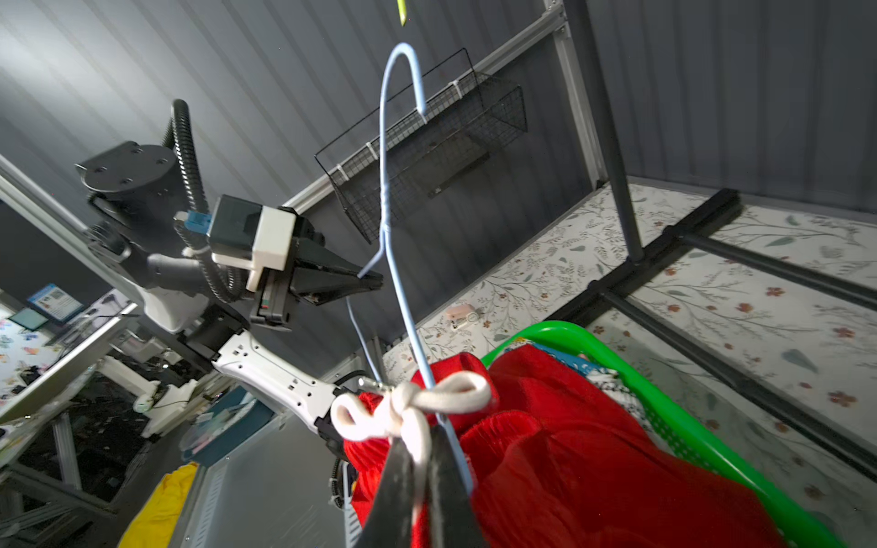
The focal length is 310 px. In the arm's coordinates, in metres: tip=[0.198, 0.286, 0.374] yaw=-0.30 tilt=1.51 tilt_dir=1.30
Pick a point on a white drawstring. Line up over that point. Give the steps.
White drawstring: pixel (428, 403)
Going straight down, the gripper lands at: (427, 444)
Error right in the image ≈ 0.007 m
Error up in the image ≈ 0.003 m
Image right, in the arm's axes = (cos(yaw), sin(yaw)) = (cos(-0.30), sin(-0.30)) = (0.955, -0.296)
Image up, in the arm's axes = (-sin(yaw), cos(yaw)) = (0.296, 0.955)
Move = error right · image right + error up · image up = 0.007 · (0.955, -0.296) + 0.003 · (0.296, 0.955) = (0.008, 0.001) m
Goal = tip + move = (0.198, 0.286) + (0.008, 0.001) = (0.206, 0.287) m
Length of the move = √(0.008² + 0.001²) = 0.008 m
Lined up to begin with (within 0.02 m)? 0.008 < 0.02, so yes
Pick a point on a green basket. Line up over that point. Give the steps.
Green basket: pixel (556, 327)
Going straight down, the gripper lands at: (427, 444)
Error right in the image ≈ 0.067 m
Error up in the image ≈ 0.273 m
Image right, in the arm's axes = (cos(yaw), sin(yaw)) = (cos(-0.30), sin(-0.30)) = (0.955, -0.296)
Image up, in the arm's axes = (-sin(yaw), cos(yaw)) = (0.296, 0.955)
Move = error right · image right + error up · image up = 0.067 · (0.955, -0.296) + 0.273 · (0.296, 0.955) = (0.145, 0.241) m
Goal = tip + move = (0.198, 0.286) + (0.145, 0.241) = (0.343, 0.527) m
Length of the move = √(0.145² + 0.241²) = 0.281 m
Lined up to begin with (within 0.02 m)? 0.281 ≥ 0.02, so no
